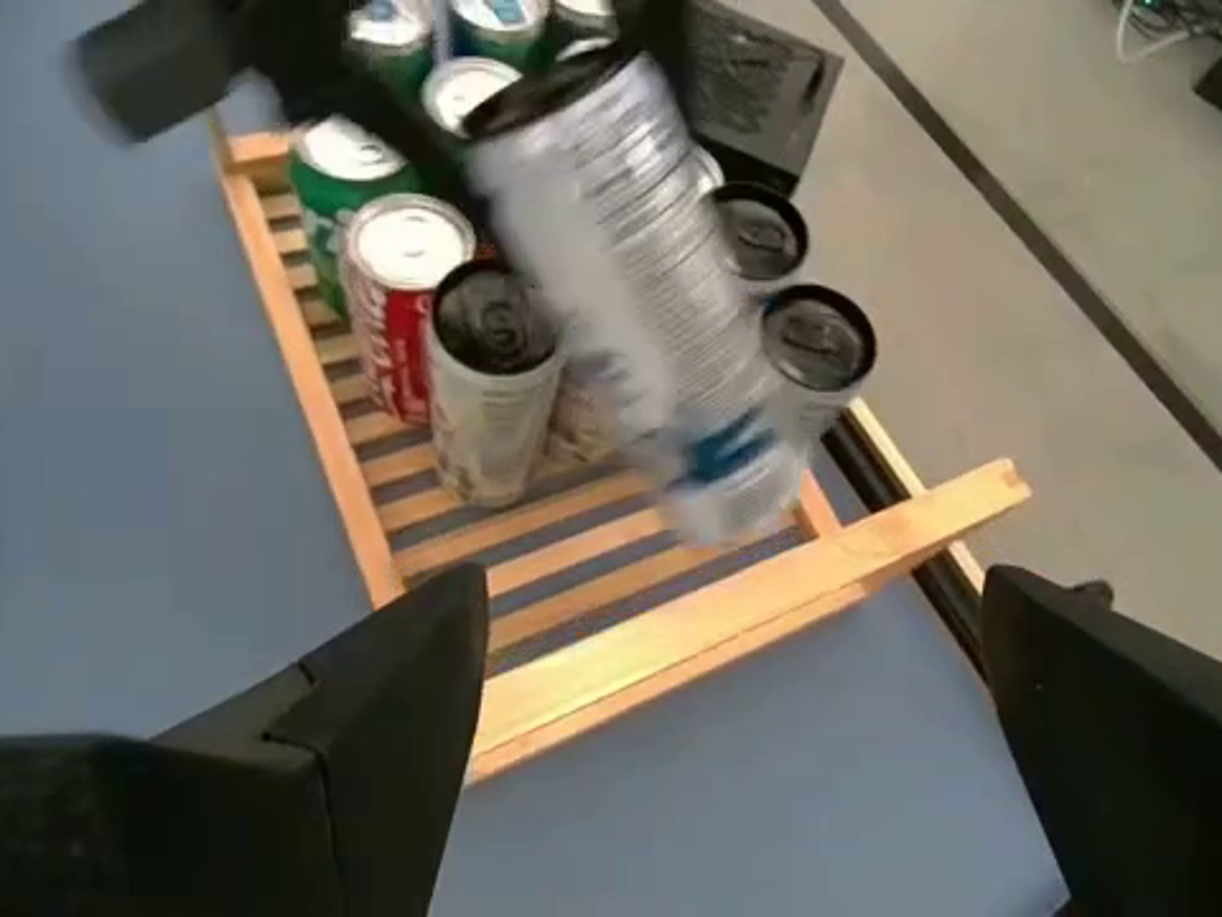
Sliding the silver can at pixel 581,154 over to the tall dark-topped can at pixel 818,327 would move it in the image in this vertical direction: down.
If the robot picked up the silver can at pixel 581,154, it would carry it to the tall dark-topped can at pixel 818,327 by moving it to the right in the frame.
To place the black-topped can at pixel 767,230 at the silver can at pixel 581,154, the robot would have to move it horizontally to the left in the image.
toward the silver can at pixel 581,154, the camera-relative depth direction for the black-topped can at pixel 767,230: closer
versus the tall dark-topped can at pixel 818,327, the silver can at pixel 581,154 in camera depth: closer
